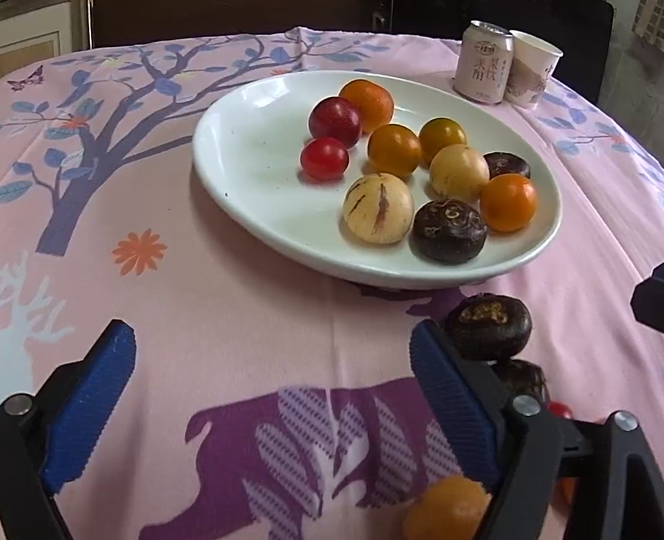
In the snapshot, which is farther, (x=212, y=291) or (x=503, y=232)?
(x=503, y=232)

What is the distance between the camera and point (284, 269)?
0.685 feet

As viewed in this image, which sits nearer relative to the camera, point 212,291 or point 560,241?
point 212,291

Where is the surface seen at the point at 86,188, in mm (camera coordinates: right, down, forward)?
(-173, -55, 234)

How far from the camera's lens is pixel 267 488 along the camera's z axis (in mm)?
135

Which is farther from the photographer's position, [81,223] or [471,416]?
[81,223]

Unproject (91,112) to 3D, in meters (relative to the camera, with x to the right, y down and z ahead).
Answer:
(-0.231, -0.150, 0.305)

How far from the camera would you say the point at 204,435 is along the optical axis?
14.5 centimetres

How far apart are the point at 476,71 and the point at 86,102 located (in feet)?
1.421

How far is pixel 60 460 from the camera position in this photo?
5.9 centimetres

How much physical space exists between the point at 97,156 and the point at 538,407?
1.041 ft

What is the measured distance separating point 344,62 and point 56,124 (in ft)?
1.123

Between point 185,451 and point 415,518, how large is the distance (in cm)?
9.2

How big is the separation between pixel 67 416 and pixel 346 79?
349 mm

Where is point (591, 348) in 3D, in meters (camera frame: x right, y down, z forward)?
(0.158, 0.051, 0.196)

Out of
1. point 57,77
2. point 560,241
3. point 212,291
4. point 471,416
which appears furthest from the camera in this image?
point 57,77

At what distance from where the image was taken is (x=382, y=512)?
5.27 inches

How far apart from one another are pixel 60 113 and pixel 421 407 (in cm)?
41.1

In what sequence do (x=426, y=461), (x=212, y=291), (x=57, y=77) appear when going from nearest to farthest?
(x=426, y=461) < (x=212, y=291) < (x=57, y=77)

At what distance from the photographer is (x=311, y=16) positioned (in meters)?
0.957

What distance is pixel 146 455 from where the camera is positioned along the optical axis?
5.25 inches

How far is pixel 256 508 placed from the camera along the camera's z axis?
0.129m

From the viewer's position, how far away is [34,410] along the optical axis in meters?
0.062
